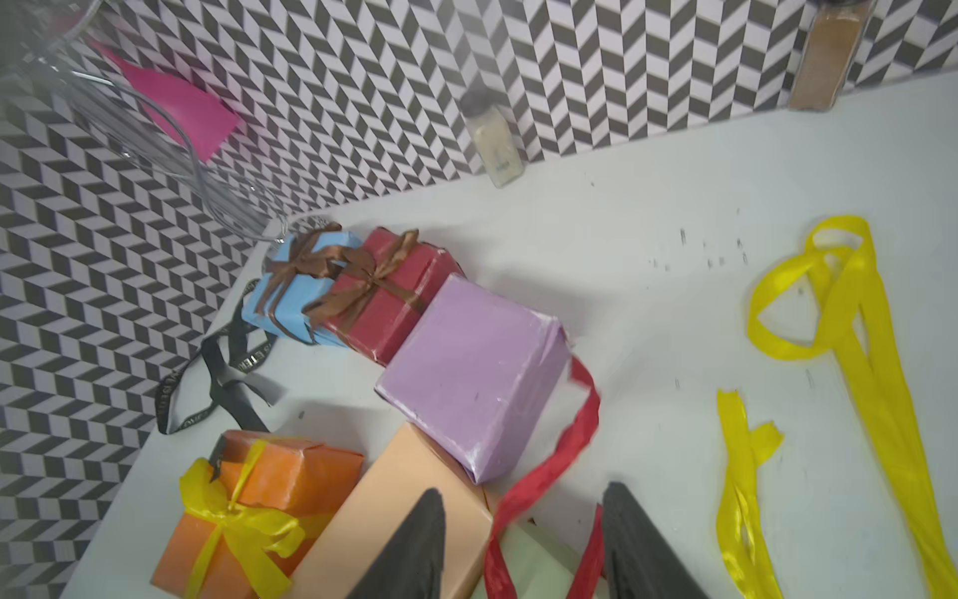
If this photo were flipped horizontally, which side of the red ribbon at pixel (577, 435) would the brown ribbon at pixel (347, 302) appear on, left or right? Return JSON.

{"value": "right"}

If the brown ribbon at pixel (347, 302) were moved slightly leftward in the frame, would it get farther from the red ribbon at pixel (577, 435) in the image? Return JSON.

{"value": "yes"}

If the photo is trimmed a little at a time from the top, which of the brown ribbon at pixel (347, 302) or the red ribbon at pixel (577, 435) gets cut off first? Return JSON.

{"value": "the brown ribbon"}

